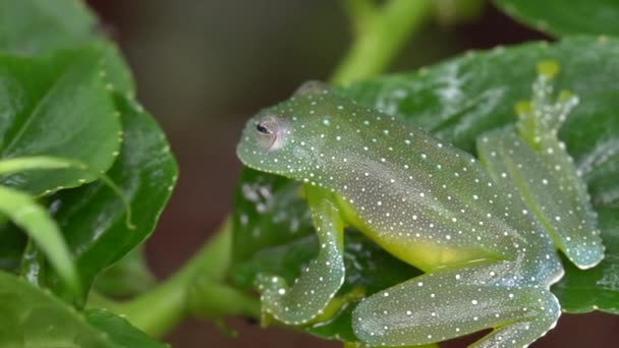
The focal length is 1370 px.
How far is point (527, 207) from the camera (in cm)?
9.9
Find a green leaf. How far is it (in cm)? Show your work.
Location: (107, 209)
Edges: (60, 290), (156, 123)
Span in pixels = √((156 - 60)² + (290 - 123)²) = 193 px
True span ≈ 1.4 cm
Distance = focal length · true span / span in pixels = 1370 · 1.4 / 193 = 9.9 cm
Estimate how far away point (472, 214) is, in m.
0.096
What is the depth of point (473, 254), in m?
0.096
